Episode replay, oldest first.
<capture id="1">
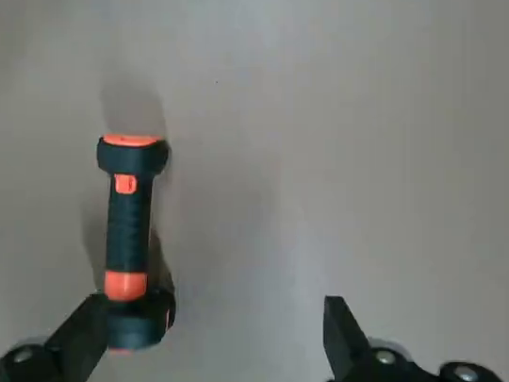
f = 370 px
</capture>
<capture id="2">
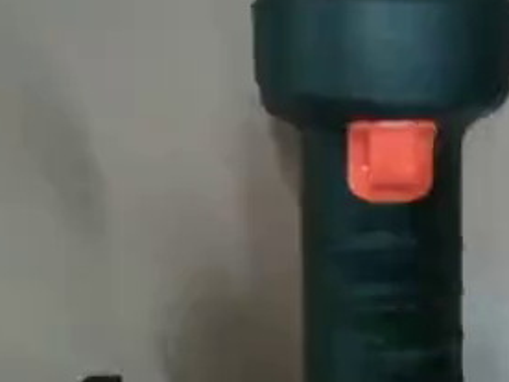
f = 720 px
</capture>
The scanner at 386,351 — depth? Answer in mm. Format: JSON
{"result_mm": 131}
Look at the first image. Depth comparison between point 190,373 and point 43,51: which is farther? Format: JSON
{"result": "point 190,373"}
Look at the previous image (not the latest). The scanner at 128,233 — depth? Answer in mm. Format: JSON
{"result_mm": 271}
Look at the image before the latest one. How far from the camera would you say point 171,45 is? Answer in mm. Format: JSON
{"result_mm": 301}
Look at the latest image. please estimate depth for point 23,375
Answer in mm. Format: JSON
{"result_mm": 212}
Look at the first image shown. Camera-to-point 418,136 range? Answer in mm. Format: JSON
{"result_mm": 335}
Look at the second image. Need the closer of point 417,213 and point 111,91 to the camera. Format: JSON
{"result": "point 417,213"}
